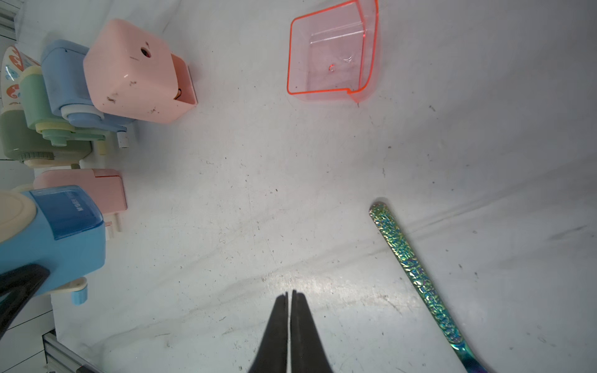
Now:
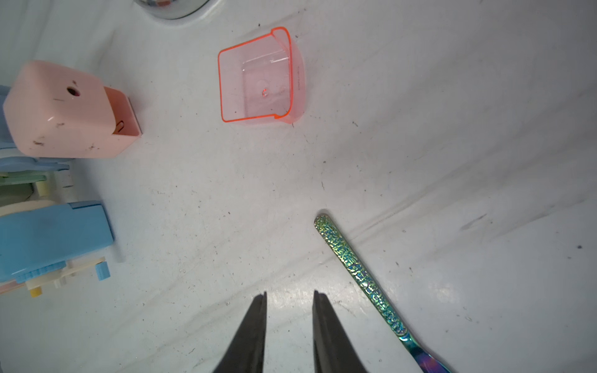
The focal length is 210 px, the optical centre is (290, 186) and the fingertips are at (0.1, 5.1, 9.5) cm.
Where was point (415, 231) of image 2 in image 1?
[488, 234]
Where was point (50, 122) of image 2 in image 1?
[125, 80]
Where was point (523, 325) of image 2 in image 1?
out of view
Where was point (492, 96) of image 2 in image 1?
out of view
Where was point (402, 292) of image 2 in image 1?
[462, 297]
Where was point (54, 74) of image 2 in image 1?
[132, 33]
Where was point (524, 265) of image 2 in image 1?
out of view
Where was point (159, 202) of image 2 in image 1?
[206, 172]
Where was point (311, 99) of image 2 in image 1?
[383, 77]
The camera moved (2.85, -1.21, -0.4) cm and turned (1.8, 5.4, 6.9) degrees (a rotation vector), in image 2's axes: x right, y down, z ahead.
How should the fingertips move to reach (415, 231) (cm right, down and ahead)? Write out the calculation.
Same point in image 1: (488, 234)
Lens distortion: small
With the camera's turn undone = (488, 234) rotated by (-1.8, -5.4, -6.9) degrees = (459, 216)
Shift in x = 459 - 415 = 44 px
Pixels from centre = 459 - 290 = 169 px
Depth = (focal length * move right - pixels from centre * move ahead) / shift = (210 * 2.85 - 169 * (-0.4)) / 44 = (598.5 - (-67.6)) / 44 = 666.1 / 44 = 15.1 cm
Right of the camera ~ 9.1 cm
Down from the camera ~ 3.0 cm
From the fingertips = (right, down, depth) - fingertips = (9.1, 3.0, 15.1) - (0.1, 5.1, 9.5) = (9.0, -2.1, 5.6) cm
Would closing now pinch that exact spot? no
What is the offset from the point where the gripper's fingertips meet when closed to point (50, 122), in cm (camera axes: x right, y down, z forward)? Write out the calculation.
Same point in image 1: (125, 80)
Lens distortion: small
With the camera's turn undone = (125, 80) rotated by (-1.8, -5.4, -6.9) degrees = (81, 103)
Shift in x = 81 - 50 = 31 px
Pixels from centre = 81 - 290 = -209 px
Depth = (focal length * move right - pixels from centre * move ahead) / shift = (210 * 2.85 - (-209) * (-0.4)) / 31 = (598.5 - 83.6) / 31 = 514.9 / 31 = 16.6 cm
Right of the camera ~ -19.0 cm
Down from the camera ~ -4.7 cm
From the fingertips = (right, down, depth) - fingertips = (-19.0, -4.7, 16.6) - (0.1, 5.1, 9.5) = (-19.1, -9.8, 7.1) cm
Would closing now pinch that exact spot? no
